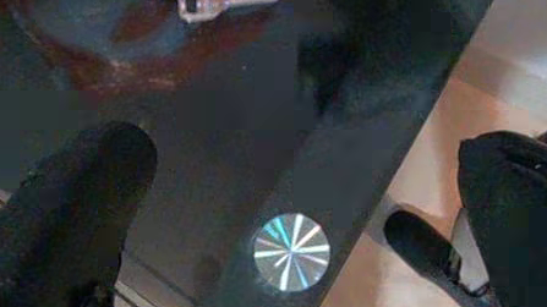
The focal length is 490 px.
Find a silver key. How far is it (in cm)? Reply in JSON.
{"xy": [201, 0], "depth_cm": 22.9}
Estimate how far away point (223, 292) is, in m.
0.186
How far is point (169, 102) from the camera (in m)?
0.213
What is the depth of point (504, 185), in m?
0.083
